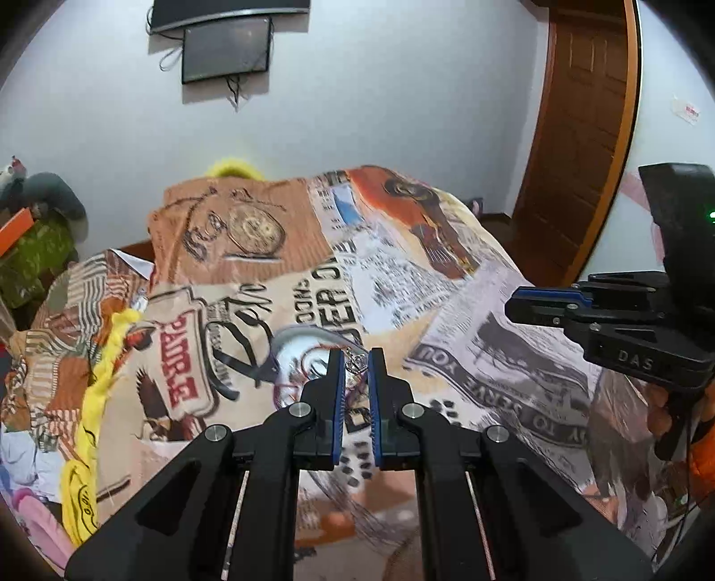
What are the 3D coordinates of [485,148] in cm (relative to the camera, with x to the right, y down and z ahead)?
(89.2, -98.1, 160.4)

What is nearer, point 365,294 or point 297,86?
point 365,294

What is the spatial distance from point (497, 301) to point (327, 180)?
614 millimetres

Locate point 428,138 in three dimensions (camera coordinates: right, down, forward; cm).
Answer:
(41.9, -89.1, 143.5)

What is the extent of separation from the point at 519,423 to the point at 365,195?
0.650 meters

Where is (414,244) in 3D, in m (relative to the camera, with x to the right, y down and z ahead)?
(0.107, -0.082, 0.506)

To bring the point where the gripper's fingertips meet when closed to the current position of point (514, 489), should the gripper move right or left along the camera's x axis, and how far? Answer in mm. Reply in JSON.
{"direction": "right", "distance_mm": 38}

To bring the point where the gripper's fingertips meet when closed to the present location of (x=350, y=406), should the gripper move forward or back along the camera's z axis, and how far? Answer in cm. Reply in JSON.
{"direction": "forward", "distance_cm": 11.7}

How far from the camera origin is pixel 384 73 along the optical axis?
1095 millimetres

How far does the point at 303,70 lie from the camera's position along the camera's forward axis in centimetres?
96.9

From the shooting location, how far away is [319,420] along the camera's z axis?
76mm

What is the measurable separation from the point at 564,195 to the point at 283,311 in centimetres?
203.2

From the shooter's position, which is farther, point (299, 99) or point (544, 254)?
point (544, 254)

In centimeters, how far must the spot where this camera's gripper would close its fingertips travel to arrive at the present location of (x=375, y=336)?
18.6

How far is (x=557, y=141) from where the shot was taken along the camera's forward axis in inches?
53.65

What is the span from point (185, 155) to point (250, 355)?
1241 millimetres

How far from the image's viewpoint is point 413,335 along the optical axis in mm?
298

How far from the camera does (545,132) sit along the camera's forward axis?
1428mm

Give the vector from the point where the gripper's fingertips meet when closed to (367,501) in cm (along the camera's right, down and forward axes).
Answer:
(0.7, 13.0, 3.4)

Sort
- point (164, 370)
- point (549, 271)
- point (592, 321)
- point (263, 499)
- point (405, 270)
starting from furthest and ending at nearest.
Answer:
point (549, 271) > point (405, 270) > point (164, 370) > point (592, 321) > point (263, 499)

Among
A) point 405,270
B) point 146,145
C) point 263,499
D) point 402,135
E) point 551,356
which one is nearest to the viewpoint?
point 263,499

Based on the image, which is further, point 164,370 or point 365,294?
point 365,294

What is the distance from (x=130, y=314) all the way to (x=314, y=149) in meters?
1.183

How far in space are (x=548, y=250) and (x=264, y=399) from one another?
6.996ft

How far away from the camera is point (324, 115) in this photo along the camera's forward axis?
3.811 ft

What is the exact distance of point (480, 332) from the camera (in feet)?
0.967

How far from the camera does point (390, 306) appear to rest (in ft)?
1.135
